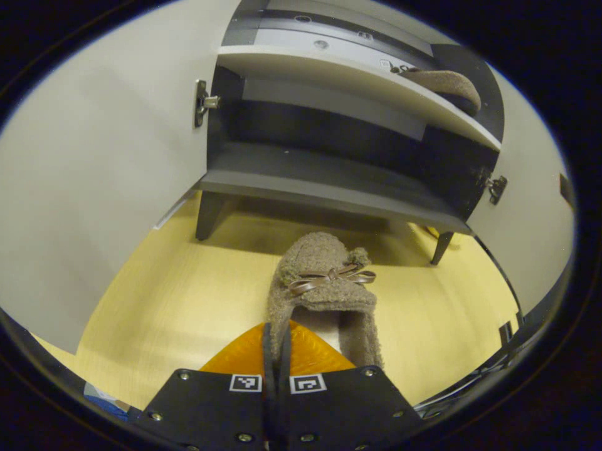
(1) What is the distance between the camera and the point at <175, 345>? Answer in a sentence.
Solution: Seen from the camera, the point at <175, 345> lies at a depth of 143 mm.
(2) How far into the scene is the pale wooden floor at <169, 300>, counting from the camera? Answer in a sentence.
Solution: The distance from the camera to the pale wooden floor at <169, 300> is 184 mm.
(3) What's the depth of the point at <347, 363> in this frame? Answer in a sentence.
Solution: In camera coordinates, the point at <347, 363> has a depth of 79 mm.
(4) What's the depth to the open shoe cabinet at <307, 178>? Answer in a sentence.
Solution: The open shoe cabinet at <307, 178> is at a depth of 251 mm.
(5) Could you work out the distance between the pale wooden floor at <169, 300> and the open shoe cabinet at <307, 178>? Answer in a sentence.
Solution: The vector from the pale wooden floor at <169, 300> to the open shoe cabinet at <307, 178> has a length of 245 mm.
(6) Find the depth of the point at <341, 161>. Answer in a sentence.
Solution: Along the camera's viewing axis, the point at <341, 161> is 361 mm out.
(7) how far is the point at <227, 109> from the point at <186, 349> in real life
Answer in a sentence.
Solution: In the real scene, the point at <186, 349> and the point at <227, 109> are separated by 376 mm, point to point.
(8) Looking at this photo, is the point at <197, 121> or the point at <175, 307> farther from where the picture was taken? Answer in a sentence.
Solution: Between the point at <197, 121> and the point at <175, 307>, the object deeper in the scene is the point at <175, 307>.
